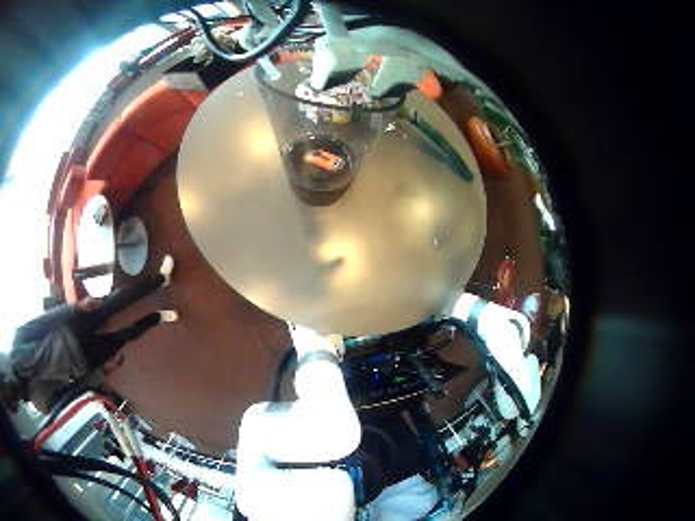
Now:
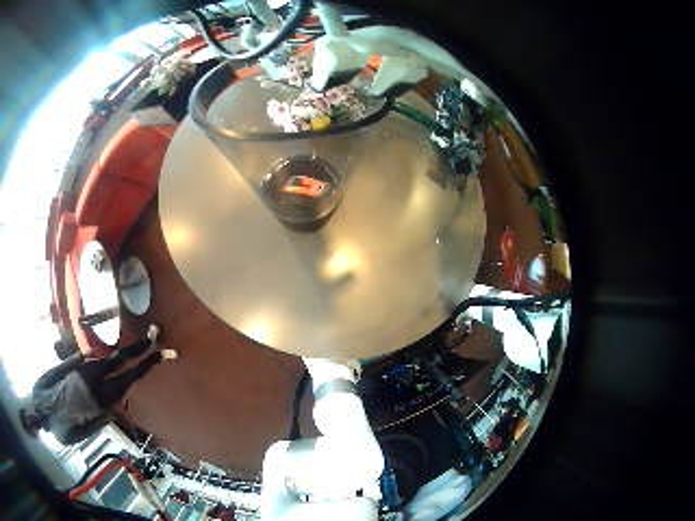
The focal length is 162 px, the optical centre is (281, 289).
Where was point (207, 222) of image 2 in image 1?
[223, 185]
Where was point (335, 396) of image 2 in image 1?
[318, 363]
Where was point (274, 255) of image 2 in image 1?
[282, 224]
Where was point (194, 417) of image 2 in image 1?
[173, 386]
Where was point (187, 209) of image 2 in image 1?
[206, 171]
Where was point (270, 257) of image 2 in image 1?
[278, 225]
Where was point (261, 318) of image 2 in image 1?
[260, 282]
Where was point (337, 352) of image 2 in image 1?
[325, 326]
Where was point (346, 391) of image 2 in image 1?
[329, 361]
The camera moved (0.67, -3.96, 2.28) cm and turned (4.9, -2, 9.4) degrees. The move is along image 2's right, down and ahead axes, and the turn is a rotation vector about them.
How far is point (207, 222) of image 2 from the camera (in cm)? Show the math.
Same point in image 1: (223, 185)
Lens distortion: too large to triangulate
Estimated depth ≈ 31.7 cm
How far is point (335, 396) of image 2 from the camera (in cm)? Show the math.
Same point in image 1: (318, 363)
Lens distortion: too large to triangulate
Estimated depth ≈ 24.7 cm
